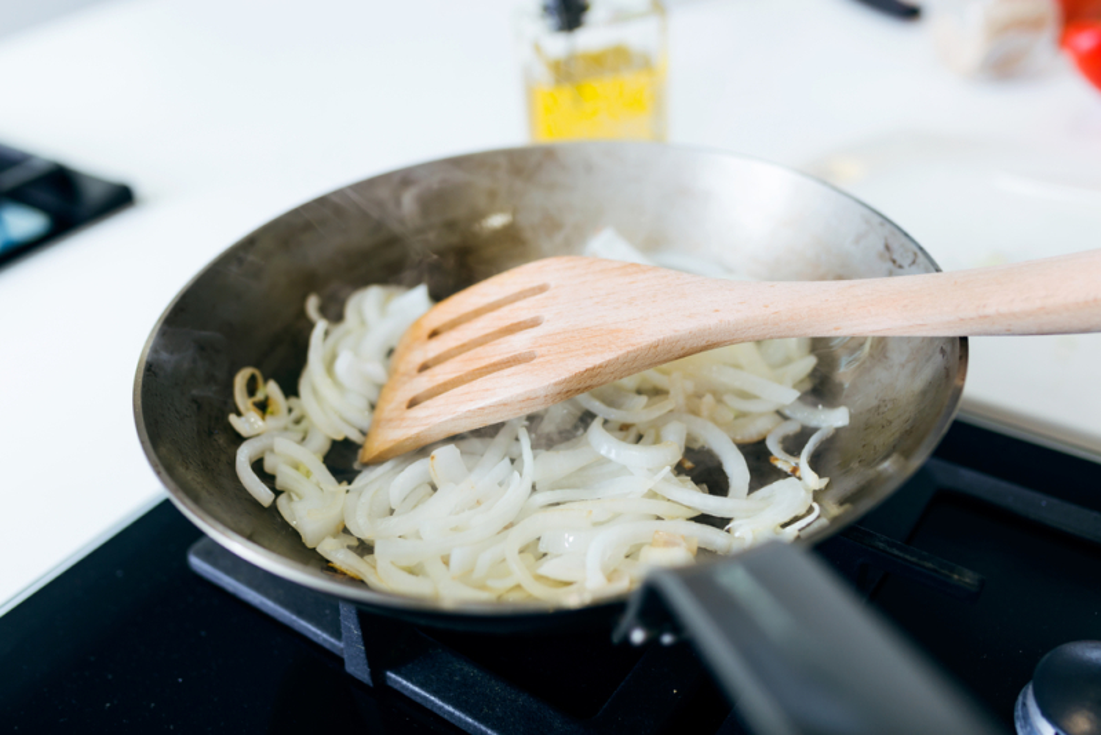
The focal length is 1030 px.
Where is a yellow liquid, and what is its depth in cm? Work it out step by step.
Location: (600, 98)
Opposite edges: (531, 105), (664, 90)
Span in pixels = sqrt((664 - 531)^2 + (105 - 90)^2) = 134 px
Physical span ≈ 6.8 cm
Depth = focal length * physical span / span in pixels = 1030 * 6.8 / 134 = 52.3 cm
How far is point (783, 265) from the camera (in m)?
0.403
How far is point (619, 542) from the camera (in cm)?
32.2
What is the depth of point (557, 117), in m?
0.520
